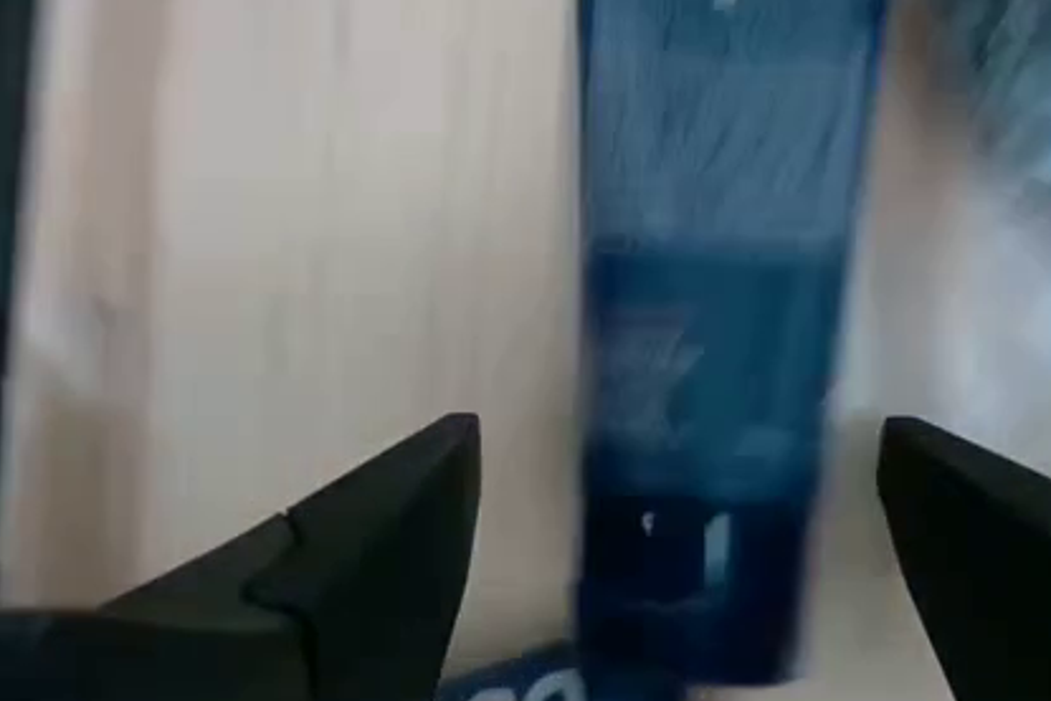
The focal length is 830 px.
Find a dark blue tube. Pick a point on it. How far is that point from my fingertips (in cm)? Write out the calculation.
Where the fingertips would meet: at (684, 448), depth ≈ 10.9 cm
Dark blue tube: at (728, 304), depth ≈ 9.9 cm
Ahead = object depth - fingertip depth = 9.9 - 10.9 = -1.0 cm
Right of the fingertips ≈ 0.4 cm
Down from the fingertips ≈ -1.9 cm
Distance = sqrt(ahead^2 + right^2 + down^2) = sqrt((-1.0)^2 + 0.4^2 + (-1.9)^2) = 2.2 cm
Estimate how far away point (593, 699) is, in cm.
10.9
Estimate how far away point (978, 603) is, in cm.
8.3
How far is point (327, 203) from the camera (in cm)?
12.7
